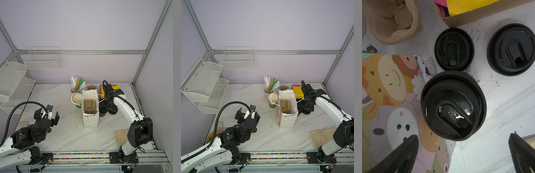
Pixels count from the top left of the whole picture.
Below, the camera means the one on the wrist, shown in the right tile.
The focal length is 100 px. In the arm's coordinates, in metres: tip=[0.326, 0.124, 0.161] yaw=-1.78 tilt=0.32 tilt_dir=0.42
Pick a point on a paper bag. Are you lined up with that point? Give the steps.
Paper bag: at (370, 89)
Going straight down, the gripper lands at: (465, 123)
Error right in the picture ≈ -0.082 m
Error up in the picture ≈ 0.046 m
Picture right, in the arm's axes = (cos(yaw), sin(yaw)) = (cos(-1.78), sin(-1.78)) = (-0.208, -0.978)
Picture up, in the arm's axes = (-sin(yaw), cos(yaw)) = (0.978, -0.208)
Move = error right * picture right + error up * picture up = -0.082 * (-0.208, -0.978) + 0.046 * (0.978, -0.208) = (0.062, 0.071) m
New position = tip + move = (0.326, 0.124) + (0.062, 0.071) = (0.388, 0.195) m
Distance to move = sqrt(0.062^2 + 0.071^2) = 0.094 m
Lined up (within 0.02 m)? 0.094 >= 0.02, so no
